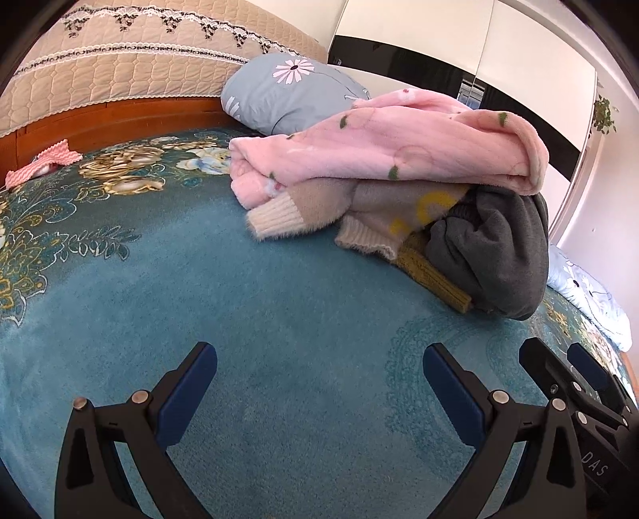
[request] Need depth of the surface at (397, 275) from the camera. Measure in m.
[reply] Approx. 0.274 m
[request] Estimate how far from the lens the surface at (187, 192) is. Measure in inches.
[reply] Approx. 12.3 in
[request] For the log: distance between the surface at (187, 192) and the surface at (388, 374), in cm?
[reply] Approx. 34.6 cm
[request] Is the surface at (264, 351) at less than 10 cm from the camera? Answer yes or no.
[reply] No
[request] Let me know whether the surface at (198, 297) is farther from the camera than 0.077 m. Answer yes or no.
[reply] Yes
